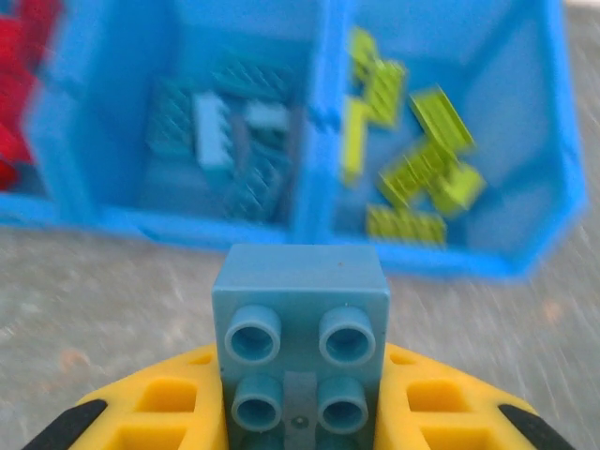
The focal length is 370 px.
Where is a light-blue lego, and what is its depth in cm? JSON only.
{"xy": [301, 309], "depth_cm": 6.6}
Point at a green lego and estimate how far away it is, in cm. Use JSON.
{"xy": [455, 191], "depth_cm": 29.3}
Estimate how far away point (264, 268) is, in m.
0.071
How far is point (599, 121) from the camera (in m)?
0.361
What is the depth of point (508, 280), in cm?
30.8
